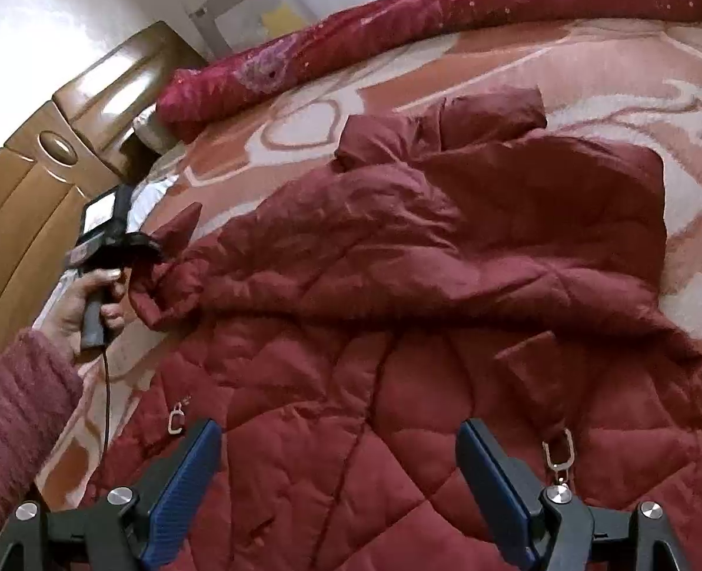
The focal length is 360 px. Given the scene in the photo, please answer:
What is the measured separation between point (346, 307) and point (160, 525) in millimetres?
206

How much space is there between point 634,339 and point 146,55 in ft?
6.16

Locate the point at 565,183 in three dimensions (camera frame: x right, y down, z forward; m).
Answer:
(0.155, -0.077, 0.222)

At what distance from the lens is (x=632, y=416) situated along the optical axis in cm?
14.3

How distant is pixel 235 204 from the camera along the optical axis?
0.59 metres

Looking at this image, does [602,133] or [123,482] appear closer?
[123,482]

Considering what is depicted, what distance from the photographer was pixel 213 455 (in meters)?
0.11

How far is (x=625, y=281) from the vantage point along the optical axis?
0.590 feet

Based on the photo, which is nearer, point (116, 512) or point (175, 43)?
point (116, 512)

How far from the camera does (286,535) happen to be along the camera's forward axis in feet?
0.59

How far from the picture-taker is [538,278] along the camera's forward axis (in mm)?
199

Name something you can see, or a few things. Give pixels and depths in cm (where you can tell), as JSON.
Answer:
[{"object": "rolled red quilt", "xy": [446, 20], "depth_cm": 67.8}, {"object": "dark red quilted jacket", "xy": [417, 333], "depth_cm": 23.7}, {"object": "wooden headboard", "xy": [5, 227]}]

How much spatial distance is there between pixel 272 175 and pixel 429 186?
0.38 metres

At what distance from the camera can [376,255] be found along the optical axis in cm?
26.1

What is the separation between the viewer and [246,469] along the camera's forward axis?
0.735 feet

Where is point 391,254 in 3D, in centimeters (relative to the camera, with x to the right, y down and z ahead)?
(2.8, -2.2, 25.4)

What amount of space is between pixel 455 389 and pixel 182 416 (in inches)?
9.40
